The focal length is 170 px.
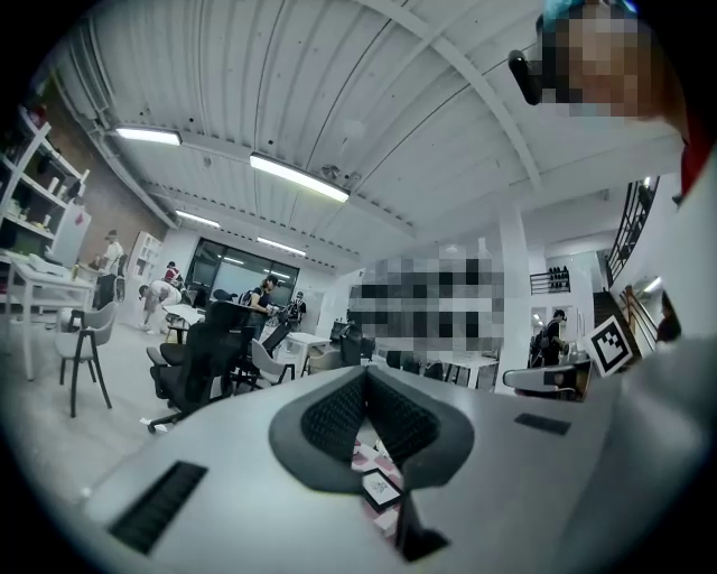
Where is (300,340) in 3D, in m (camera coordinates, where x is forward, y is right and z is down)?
(2.320, -0.891, 0.822)

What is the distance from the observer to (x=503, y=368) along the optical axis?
112.8 cm

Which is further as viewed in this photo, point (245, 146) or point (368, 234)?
point (368, 234)

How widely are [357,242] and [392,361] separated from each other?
2788 mm

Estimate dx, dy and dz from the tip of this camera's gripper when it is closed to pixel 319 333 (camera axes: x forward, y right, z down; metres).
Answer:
(4.436, -1.183, 1.334)

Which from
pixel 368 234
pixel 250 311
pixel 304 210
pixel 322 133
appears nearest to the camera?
pixel 250 311

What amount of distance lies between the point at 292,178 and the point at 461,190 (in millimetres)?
2005

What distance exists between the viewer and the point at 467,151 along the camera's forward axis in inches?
49.99

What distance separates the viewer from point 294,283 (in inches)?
181.27

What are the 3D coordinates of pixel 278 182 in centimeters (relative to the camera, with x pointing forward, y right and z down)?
(218.1, -126.3, -154.3)

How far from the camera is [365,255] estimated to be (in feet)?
14.342

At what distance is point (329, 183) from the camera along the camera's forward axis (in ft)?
5.607

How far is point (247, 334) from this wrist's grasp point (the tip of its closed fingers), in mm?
1243

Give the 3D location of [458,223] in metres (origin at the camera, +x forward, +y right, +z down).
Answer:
(2.178, 1.401, -0.875)

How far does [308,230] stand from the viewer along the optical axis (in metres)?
3.567

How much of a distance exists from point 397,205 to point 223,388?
2825mm

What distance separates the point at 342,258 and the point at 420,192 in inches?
108.58

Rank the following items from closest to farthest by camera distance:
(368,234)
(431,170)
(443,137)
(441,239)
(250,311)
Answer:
(250,311) → (443,137) → (431,170) → (441,239) → (368,234)

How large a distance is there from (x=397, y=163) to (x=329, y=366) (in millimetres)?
2520

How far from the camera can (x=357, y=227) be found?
10.299 ft

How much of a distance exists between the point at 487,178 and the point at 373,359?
2582 millimetres

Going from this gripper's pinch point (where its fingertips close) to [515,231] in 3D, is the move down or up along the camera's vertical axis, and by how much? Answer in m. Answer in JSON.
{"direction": "up", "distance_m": 0.593}

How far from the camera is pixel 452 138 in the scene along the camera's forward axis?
1192 mm

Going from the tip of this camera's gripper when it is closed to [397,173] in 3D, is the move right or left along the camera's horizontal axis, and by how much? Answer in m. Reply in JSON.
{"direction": "right", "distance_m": 0.411}

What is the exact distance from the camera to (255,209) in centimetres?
295.8

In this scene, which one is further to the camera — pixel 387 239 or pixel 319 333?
pixel 319 333

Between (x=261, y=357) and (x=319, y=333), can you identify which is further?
(x=319, y=333)
